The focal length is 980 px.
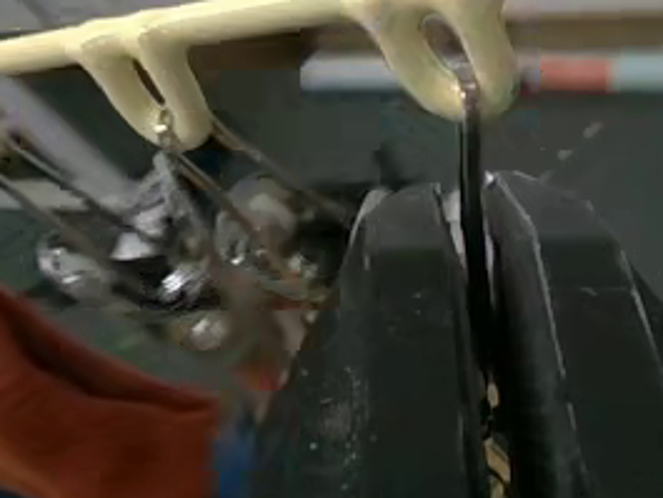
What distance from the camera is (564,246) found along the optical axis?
0.080 m

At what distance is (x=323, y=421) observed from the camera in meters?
0.069

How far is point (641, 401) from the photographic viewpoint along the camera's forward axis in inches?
2.63

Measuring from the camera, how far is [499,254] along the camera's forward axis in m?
0.089

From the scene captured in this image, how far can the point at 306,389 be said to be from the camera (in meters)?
0.074

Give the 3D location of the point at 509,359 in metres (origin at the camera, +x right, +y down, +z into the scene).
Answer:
(0.014, 0.008, 0.078)

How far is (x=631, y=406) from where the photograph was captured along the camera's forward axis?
0.066m

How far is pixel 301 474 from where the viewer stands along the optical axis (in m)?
0.067

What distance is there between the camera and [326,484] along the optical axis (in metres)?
0.065

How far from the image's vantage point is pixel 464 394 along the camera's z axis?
0.068m
